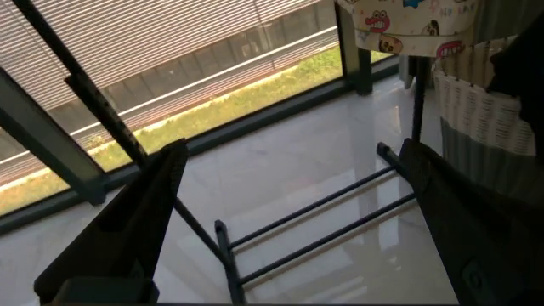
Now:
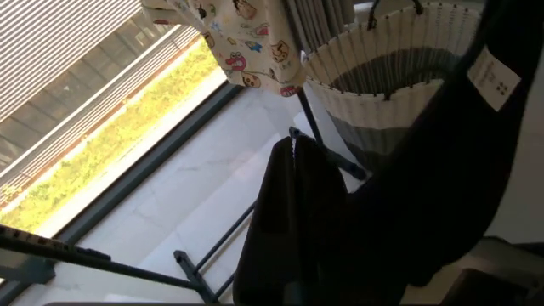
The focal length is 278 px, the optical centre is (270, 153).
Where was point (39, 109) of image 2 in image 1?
[145, 82]
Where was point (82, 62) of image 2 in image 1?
[192, 55]
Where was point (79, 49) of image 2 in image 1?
[195, 43]
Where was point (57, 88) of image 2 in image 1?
[164, 70]
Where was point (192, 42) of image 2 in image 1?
[288, 65]
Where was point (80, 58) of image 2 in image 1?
[193, 50]
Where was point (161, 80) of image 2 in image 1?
[248, 90]
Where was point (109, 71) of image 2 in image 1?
[209, 69]
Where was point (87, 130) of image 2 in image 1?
[171, 111]
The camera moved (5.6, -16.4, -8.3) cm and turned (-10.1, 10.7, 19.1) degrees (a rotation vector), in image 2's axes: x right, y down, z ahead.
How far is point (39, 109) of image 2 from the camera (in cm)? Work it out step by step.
In image 1: (145, 82)
Lens distortion: small
With the camera's turn undone = (145, 82) rotated by (10.1, -10.7, -19.1) degrees = (38, 79)
Disparity in y = 79 − 109 = -30 px
Pixels from centre = 79 − 153 = -74 px
Depth = (focal length × move down − pixels from centre × move ahead) / disparity = (278 × (-16.4) − (-74) × (-8.3)) / (-30) = (-4559.2 − 614.2) / (-30) = -5173.4 / (-30) = 172.4 cm
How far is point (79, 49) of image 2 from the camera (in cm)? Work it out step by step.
In image 1: (195, 43)
Lens distortion: small
With the camera's turn undone = (195, 43) rotated by (10.1, -10.7, -19.1) degrees = (79, 16)
Disparity in y = 16 − 49 = -33 px
Pixels from centre = 16 − 153 = -137 px
Depth = (focal length × move down − pixels from centre × move ahead) / disparity = (278 × (-16.4) − (-137) × (-8.3)) / (-33) = (-4559.2 − 1137.1) / (-33) = -5696.3 / (-33) = 172.6 cm
